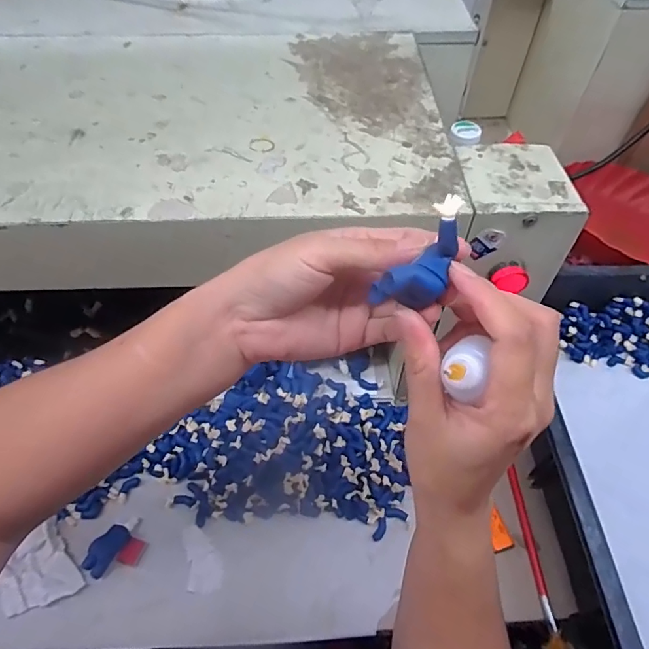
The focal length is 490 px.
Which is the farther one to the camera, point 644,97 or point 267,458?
point 644,97

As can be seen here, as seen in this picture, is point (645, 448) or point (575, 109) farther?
point (575, 109)

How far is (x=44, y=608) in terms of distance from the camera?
1.423 ft

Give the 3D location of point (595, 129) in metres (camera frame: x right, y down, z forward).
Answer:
(0.406, -0.293, 0.732)

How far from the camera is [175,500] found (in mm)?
491

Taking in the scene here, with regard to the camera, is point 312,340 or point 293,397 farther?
point 293,397

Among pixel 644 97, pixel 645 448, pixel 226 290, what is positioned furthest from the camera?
pixel 644 97

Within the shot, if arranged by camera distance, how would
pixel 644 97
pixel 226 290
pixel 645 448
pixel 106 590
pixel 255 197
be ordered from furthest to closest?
pixel 644 97
pixel 645 448
pixel 106 590
pixel 255 197
pixel 226 290

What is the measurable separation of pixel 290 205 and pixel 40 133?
21.9 centimetres

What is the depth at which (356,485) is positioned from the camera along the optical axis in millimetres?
483

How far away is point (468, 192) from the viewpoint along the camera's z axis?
0.356m

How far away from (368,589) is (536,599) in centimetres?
15.5

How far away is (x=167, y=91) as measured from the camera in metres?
0.432

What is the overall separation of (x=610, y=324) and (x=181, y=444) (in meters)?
0.525

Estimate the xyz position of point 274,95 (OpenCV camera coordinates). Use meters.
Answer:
(-0.044, -0.204, 0.432)

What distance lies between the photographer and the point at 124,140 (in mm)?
385

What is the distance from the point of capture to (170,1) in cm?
56.0

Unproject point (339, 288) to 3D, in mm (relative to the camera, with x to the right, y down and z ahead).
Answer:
(8, -20, 263)

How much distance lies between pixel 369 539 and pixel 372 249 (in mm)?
335

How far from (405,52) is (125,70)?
27.2cm

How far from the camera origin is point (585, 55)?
0.674 meters

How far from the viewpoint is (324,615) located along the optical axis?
430 mm

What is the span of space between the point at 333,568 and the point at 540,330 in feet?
1.118
